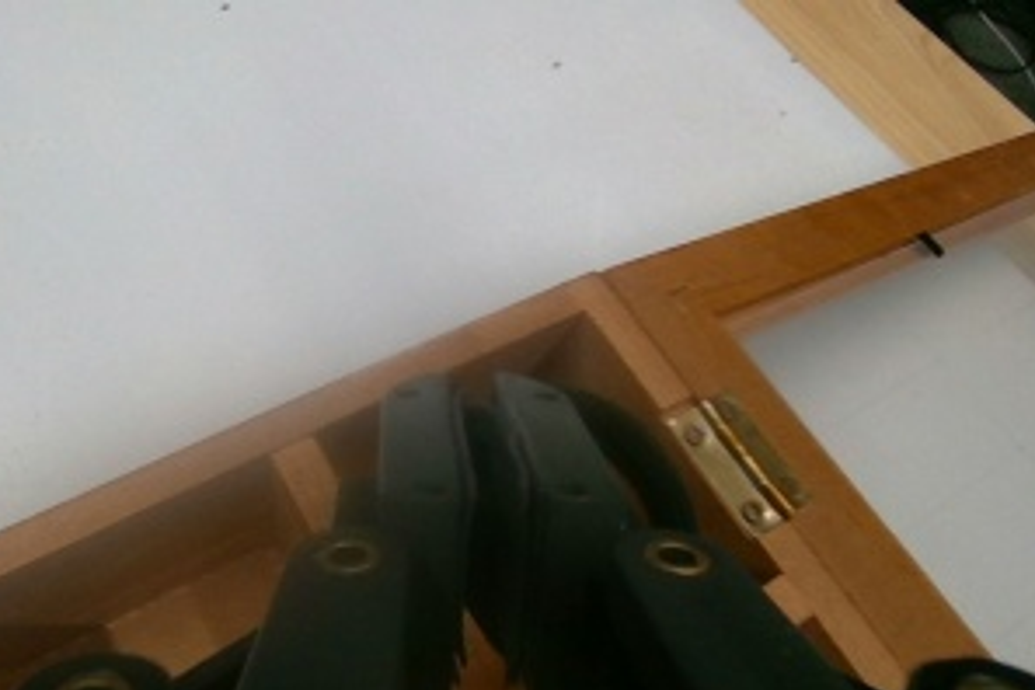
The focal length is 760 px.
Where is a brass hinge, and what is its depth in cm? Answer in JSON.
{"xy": [733, 454], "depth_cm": 13.0}
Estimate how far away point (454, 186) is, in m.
0.21
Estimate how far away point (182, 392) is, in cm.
17.6
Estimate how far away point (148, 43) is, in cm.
22.2
